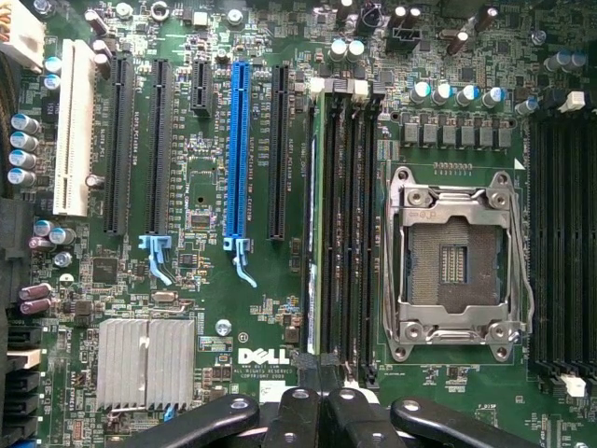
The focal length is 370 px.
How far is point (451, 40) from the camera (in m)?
0.198
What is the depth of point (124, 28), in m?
0.194
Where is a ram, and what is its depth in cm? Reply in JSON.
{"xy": [318, 234], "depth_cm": 17.7}
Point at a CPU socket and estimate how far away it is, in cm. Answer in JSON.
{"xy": [454, 259], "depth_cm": 19.6}
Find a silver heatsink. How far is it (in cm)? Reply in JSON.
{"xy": [145, 363], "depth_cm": 17.9}
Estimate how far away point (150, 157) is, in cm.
18.7
